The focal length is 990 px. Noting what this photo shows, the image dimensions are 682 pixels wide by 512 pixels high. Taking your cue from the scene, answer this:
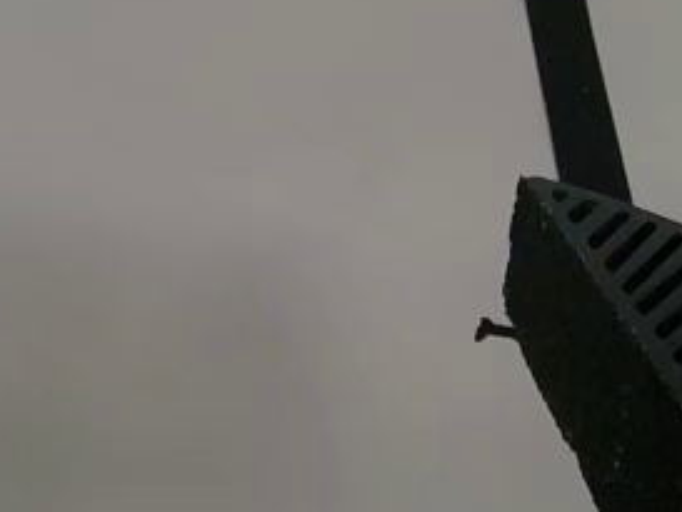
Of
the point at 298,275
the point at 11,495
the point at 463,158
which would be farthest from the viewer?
the point at 463,158

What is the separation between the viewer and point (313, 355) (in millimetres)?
311

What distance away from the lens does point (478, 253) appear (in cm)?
34.0

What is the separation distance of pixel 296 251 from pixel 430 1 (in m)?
0.14

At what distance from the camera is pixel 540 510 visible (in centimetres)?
28.9

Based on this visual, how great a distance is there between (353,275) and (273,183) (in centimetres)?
4.7

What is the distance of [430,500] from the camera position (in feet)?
0.94

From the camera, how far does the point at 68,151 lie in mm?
351

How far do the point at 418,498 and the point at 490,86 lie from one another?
0.564ft

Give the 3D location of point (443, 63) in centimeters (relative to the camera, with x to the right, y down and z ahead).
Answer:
(4.0, -7.6, 39.2)

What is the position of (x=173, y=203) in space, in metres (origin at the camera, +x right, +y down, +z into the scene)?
(-0.059, -0.018, 0.342)

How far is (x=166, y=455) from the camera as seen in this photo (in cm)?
28.7

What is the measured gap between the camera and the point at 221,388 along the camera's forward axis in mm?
302

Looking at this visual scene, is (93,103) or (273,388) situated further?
(93,103)

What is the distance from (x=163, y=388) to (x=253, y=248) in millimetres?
60

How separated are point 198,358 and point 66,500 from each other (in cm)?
5.9

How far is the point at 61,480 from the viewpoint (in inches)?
11.04

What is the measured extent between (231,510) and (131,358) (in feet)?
0.19

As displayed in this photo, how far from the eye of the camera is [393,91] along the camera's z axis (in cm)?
38.1

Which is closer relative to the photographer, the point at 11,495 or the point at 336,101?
the point at 11,495

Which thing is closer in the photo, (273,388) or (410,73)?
(273,388)

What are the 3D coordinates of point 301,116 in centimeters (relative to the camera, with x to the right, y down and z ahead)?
(-1.6, -5.3, 37.0)

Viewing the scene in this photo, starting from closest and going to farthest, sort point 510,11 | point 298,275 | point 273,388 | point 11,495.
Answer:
point 11,495 → point 273,388 → point 298,275 → point 510,11
